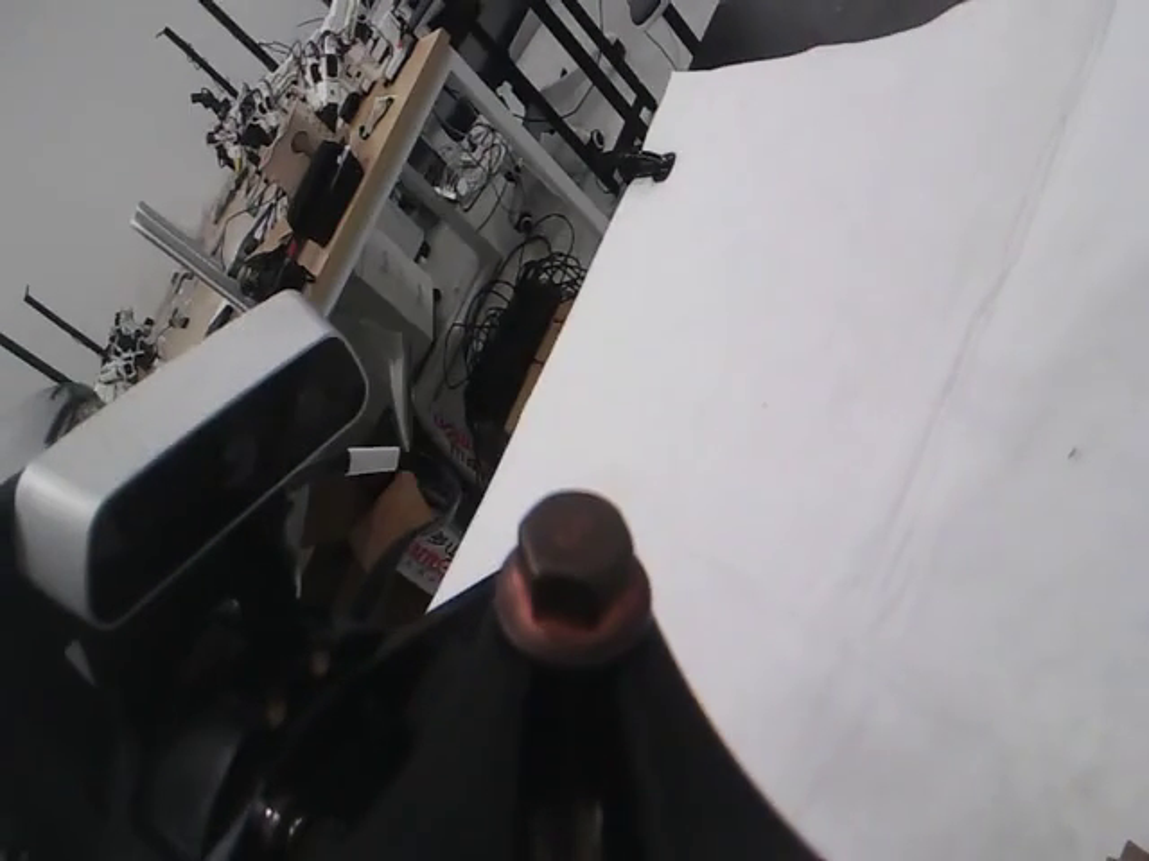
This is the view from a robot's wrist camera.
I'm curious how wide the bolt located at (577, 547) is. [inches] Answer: around 0.5 in
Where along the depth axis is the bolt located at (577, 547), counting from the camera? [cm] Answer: around 9.4 cm
